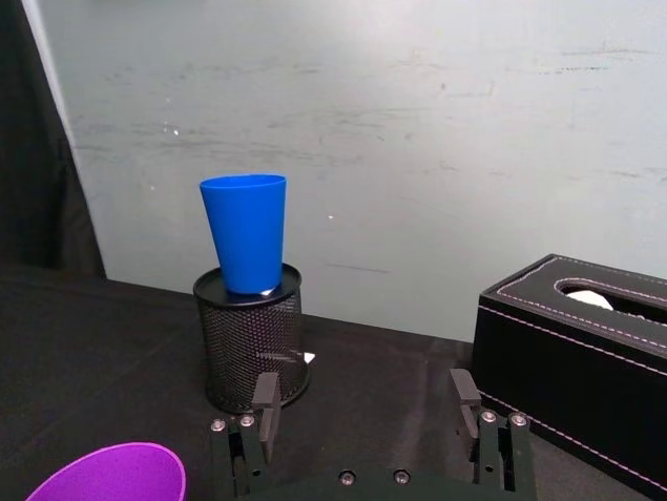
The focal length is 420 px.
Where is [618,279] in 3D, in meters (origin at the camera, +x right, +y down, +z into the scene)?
(0.230, 0.024, 0.330)

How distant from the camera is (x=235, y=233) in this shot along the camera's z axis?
29.1 centimetres

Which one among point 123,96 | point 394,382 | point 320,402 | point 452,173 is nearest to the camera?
point 320,402

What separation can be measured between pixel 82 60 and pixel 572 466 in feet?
3.387

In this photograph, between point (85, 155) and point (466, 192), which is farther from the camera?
point (85, 155)

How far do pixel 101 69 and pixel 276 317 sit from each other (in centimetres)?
79.4

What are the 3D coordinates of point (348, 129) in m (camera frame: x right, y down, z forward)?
(0.024, -0.195, 0.668)

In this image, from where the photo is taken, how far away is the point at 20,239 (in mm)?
847

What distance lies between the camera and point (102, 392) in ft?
1.162

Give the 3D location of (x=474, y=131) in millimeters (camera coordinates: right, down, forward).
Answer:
(203, -172, 596)

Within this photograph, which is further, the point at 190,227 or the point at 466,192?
the point at 190,227

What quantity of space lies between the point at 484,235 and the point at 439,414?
1.255 ft

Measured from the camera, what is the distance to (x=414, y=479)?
0.108m

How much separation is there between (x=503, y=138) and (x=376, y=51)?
0.739 feet

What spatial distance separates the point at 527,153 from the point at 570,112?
71mm

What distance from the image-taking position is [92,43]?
816 mm

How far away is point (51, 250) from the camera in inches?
35.95

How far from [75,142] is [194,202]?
343mm

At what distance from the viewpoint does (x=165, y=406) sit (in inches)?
13.21

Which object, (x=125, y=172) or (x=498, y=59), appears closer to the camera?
(x=498, y=59)

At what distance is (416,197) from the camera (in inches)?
26.05

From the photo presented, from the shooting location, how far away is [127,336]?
44.1 centimetres

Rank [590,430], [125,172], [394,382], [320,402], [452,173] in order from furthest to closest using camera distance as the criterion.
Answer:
[125,172]
[452,173]
[394,382]
[320,402]
[590,430]
